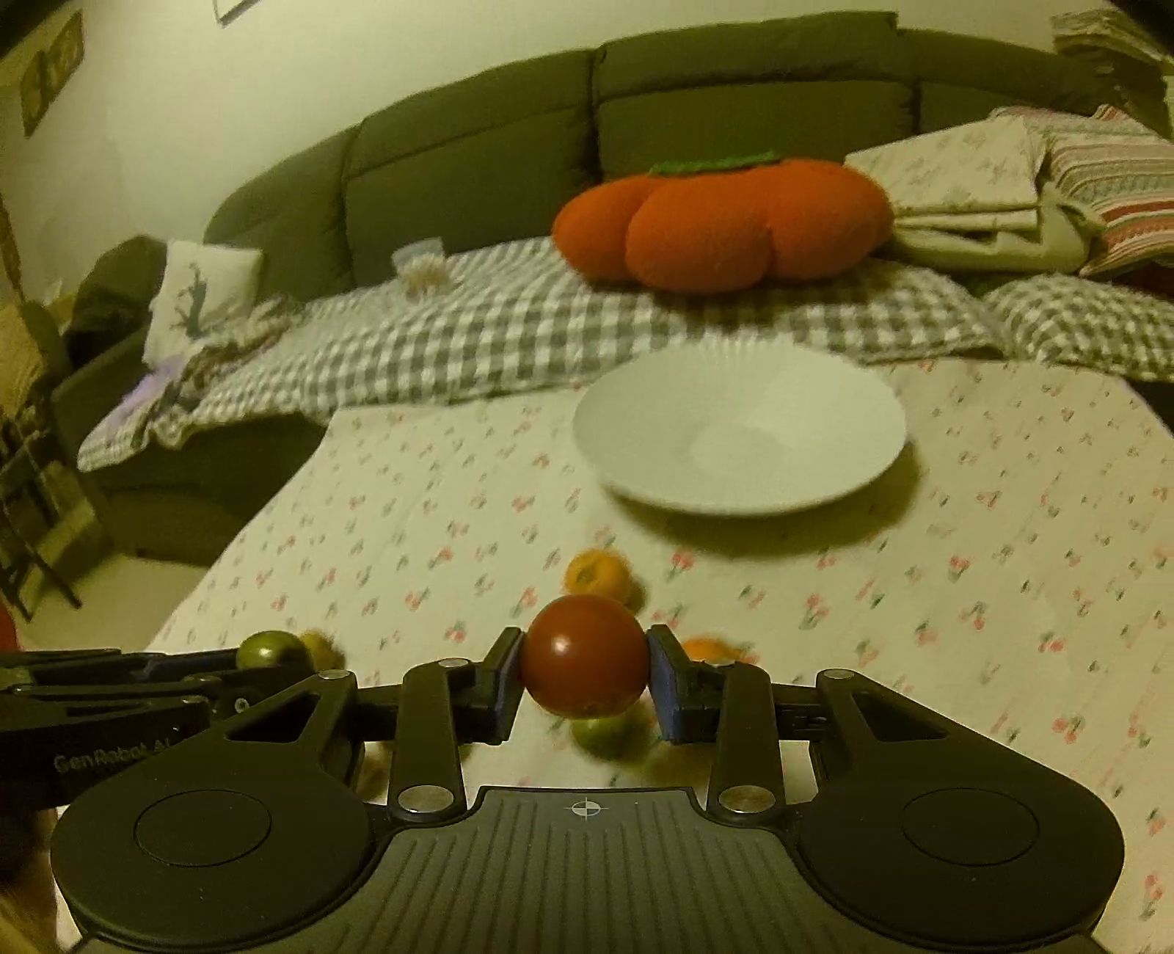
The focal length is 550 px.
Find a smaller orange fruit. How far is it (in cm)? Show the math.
Location: (596, 571)
Edge pixels: (568, 567), (631, 579)
Span in the image = sqrt((631 - 568)^2 + (579 - 567)^2) = 64 px
True span: about 3.2 cm
Distance from the camera = focal length * true span / span in the image = 550 * 3.2 / 64 = 27.5 cm
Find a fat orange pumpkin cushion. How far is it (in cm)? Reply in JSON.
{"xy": [797, 220], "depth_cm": 39.6}
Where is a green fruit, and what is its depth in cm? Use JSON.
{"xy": [275, 647], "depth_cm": 19.5}
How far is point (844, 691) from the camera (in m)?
0.081
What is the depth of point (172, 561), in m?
1.031
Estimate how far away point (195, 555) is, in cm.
94.9
